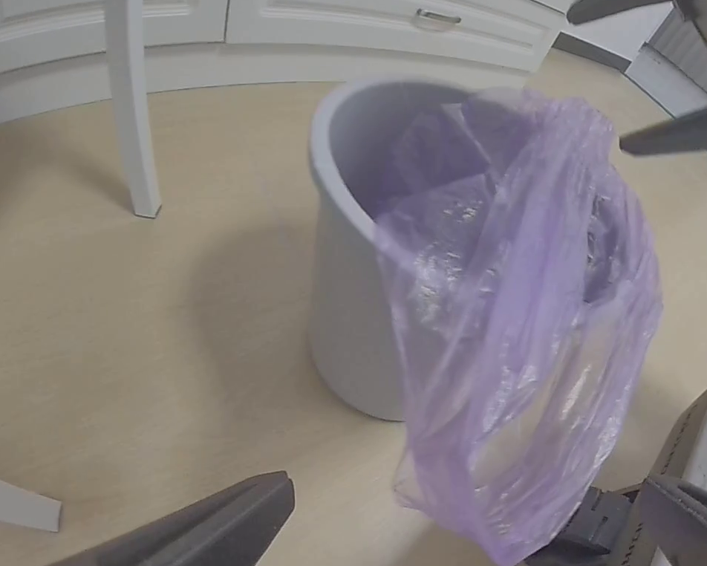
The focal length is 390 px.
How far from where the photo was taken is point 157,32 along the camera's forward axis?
0.509 metres

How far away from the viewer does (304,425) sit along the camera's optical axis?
0.349 meters

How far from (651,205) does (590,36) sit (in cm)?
139.2

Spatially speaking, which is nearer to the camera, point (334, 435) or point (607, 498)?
point (607, 498)

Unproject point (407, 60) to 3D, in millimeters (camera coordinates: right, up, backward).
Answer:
(92, 469, -745)

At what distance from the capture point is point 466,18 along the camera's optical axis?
2.256ft

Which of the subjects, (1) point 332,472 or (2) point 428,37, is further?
(2) point 428,37

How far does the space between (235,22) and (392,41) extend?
301 mm

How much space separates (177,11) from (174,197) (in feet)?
0.948

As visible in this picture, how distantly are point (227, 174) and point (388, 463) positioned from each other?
41.1 centimetres

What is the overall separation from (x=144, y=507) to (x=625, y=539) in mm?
353

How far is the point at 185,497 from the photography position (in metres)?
0.295

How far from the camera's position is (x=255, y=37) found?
0.584 m

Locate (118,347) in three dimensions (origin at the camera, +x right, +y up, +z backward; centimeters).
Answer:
(-22.9, -5.9, -35.7)

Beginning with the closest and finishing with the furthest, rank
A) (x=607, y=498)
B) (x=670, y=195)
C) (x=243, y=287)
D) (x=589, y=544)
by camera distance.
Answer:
(x=589, y=544) → (x=607, y=498) → (x=243, y=287) → (x=670, y=195)

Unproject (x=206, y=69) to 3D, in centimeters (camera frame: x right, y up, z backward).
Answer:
(-25.9, 34.9, -60.3)

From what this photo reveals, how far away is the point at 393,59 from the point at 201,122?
15.98 inches

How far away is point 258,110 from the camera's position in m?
0.624

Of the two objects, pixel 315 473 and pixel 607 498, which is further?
pixel 315 473

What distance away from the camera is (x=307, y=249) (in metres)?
0.472

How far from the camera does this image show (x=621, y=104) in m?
1.335

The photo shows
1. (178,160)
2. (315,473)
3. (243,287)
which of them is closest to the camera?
(315,473)

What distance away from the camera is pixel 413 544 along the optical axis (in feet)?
0.975
